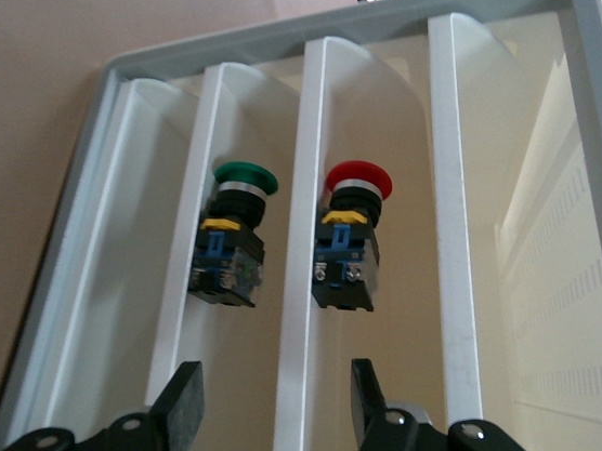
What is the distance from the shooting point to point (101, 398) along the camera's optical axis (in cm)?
23.4

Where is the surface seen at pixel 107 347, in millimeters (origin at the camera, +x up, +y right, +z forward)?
(-70, -111, 240)

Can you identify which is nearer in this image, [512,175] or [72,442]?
[72,442]

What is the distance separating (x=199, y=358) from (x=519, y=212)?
306 mm

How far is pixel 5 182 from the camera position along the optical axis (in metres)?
0.215

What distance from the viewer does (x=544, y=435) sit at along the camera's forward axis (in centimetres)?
31.7

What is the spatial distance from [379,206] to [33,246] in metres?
0.189

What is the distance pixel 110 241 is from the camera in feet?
0.815

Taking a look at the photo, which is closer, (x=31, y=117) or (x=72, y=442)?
(x=72, y=442)

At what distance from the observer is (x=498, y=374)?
1.413 feet

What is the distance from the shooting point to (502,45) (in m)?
0.224

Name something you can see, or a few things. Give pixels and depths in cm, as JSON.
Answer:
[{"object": "red-capped black button", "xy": [349, 242], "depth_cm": 20.2}]

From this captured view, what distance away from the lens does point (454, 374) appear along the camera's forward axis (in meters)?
0.151

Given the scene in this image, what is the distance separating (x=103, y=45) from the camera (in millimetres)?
279

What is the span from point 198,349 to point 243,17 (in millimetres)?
413

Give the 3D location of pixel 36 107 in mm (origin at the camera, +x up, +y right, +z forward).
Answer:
(66, -147, 232)

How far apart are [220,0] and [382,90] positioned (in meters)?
0.275

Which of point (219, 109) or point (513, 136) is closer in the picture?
point (219, 109)
